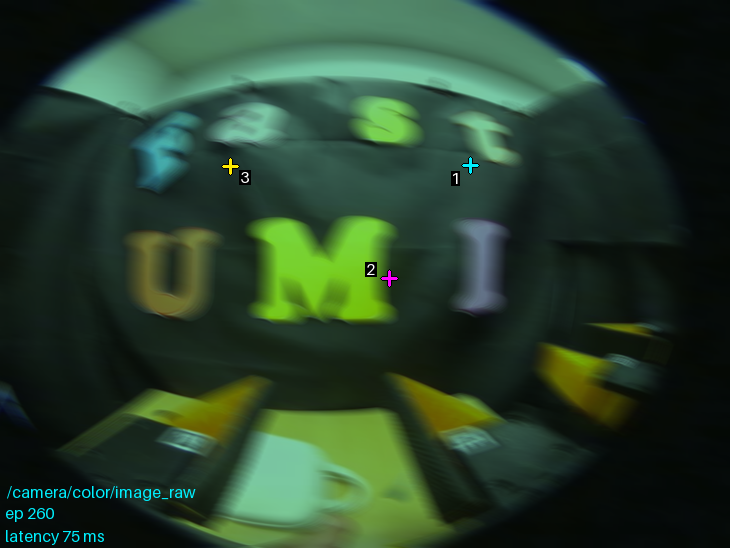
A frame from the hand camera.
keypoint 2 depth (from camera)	59 centimeters
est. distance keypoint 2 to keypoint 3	56 centimeters
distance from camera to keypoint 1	64 centimeters
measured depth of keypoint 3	53 centimeters
